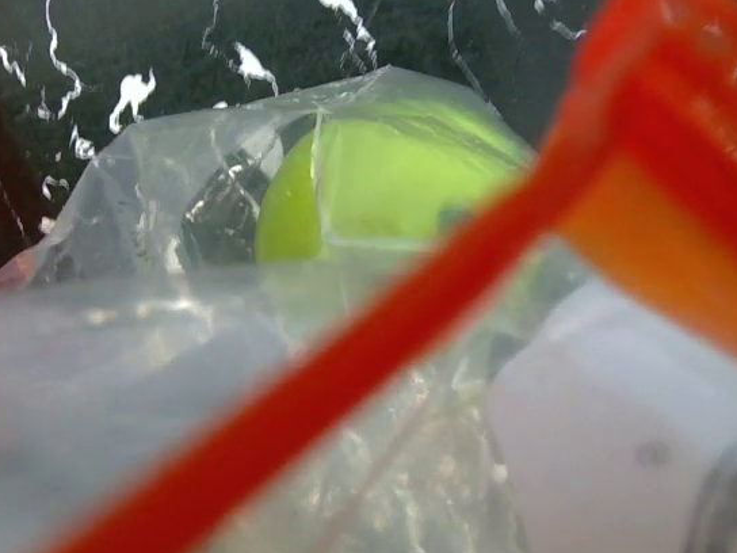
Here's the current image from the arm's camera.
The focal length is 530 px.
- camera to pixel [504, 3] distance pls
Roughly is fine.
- 194 mm
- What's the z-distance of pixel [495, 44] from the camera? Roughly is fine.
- 195 mm
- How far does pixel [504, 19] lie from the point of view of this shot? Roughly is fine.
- 195 mm
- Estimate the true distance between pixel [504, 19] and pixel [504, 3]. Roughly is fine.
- 6 mm
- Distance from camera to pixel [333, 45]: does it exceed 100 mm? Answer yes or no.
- yes
